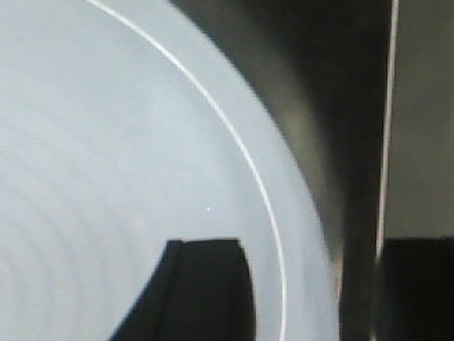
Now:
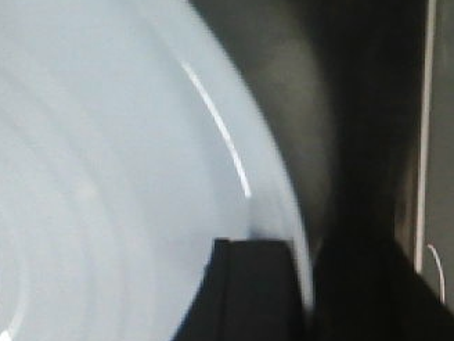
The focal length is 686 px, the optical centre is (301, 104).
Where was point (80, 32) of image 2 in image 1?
[124, 98]
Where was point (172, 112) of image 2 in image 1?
[190, 162]
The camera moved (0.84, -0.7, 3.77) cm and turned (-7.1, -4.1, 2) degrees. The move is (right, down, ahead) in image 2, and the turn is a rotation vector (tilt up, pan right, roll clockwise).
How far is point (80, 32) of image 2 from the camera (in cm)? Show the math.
Match in image 1: (124, 98)
Lens distortion: small
Without the rotation = (124, 98) rotated by (7.1, 4.1, -2) degrees = (173, 19)
Disparity in x = 173 - 80 = 93 px
Pixels from centre = 173 - 301 = -128 px
Depth = (focal length × move right - pixels from centre × move ahead) / disparity = (686 × 0.84 - (-128) × 3.77) / 93 = (576.24 - (-482.56)) / 93 = 1058.8 / 93 = 11.4 cm
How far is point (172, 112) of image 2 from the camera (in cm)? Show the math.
Match in image 1: (190, 162)
Lens distortion: small
Without the rotation = (190, 162) rotated by (7.1, 4.1, -2) degrees = (241, 80)
Disparity in x = 241 - 172 = 69 px
Pixels from centre = 241 - 301 = -60 px
Depth = (focal length × move right - pixels from centre × move ahead) / disparity = (686 × 0.84 - (-60) × 3.77) / 69 = (576.24 - (-226.2)) / 69 = 802.44 / 69 = 11.6 cm
